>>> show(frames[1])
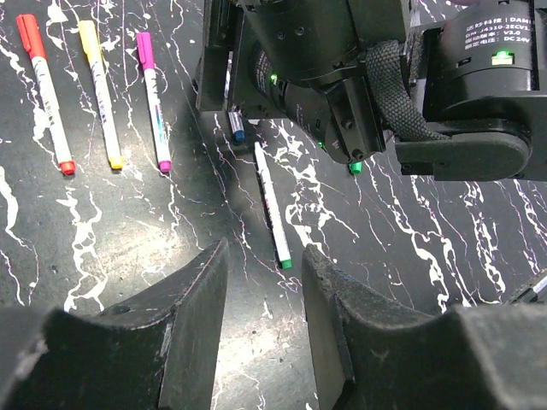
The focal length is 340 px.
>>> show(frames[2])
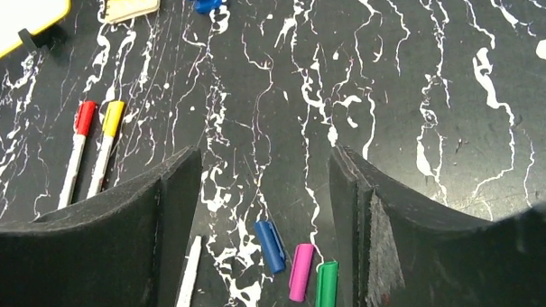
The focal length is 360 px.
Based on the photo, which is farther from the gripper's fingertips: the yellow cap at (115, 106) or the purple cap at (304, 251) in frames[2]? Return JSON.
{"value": "yellow cap"}
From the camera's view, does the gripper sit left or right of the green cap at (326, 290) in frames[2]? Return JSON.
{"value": "left"}
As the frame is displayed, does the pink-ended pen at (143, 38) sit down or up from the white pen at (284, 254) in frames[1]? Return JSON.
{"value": "up"}
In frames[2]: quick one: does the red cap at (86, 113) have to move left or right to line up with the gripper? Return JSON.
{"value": "right"}
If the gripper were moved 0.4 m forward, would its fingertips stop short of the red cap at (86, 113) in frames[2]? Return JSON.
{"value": false}
